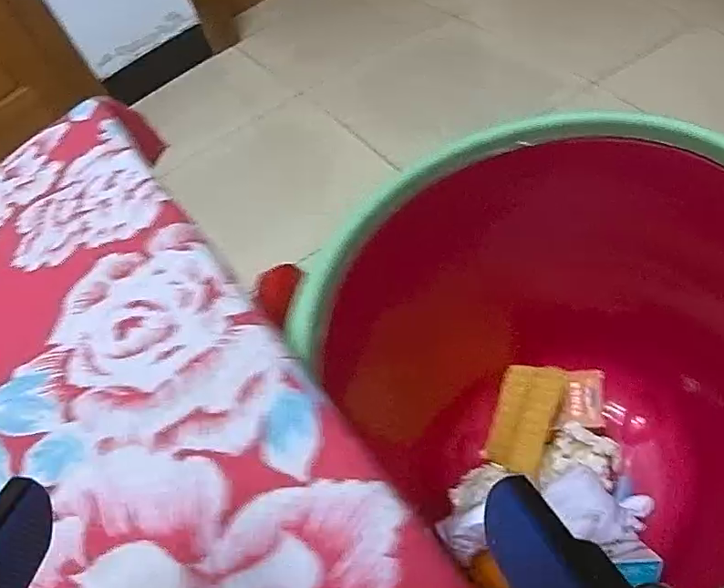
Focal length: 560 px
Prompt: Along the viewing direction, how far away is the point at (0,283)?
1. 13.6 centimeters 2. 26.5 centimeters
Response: 2

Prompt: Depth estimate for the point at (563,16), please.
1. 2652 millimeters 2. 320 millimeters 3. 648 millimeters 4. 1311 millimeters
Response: 4

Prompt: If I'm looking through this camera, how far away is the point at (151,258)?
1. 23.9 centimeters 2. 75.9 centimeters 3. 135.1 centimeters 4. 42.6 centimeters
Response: 1

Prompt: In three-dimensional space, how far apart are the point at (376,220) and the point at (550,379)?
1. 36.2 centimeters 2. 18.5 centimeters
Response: 2

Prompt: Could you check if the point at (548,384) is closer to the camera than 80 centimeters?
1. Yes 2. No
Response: 1

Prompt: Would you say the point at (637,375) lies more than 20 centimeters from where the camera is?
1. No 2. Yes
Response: 2

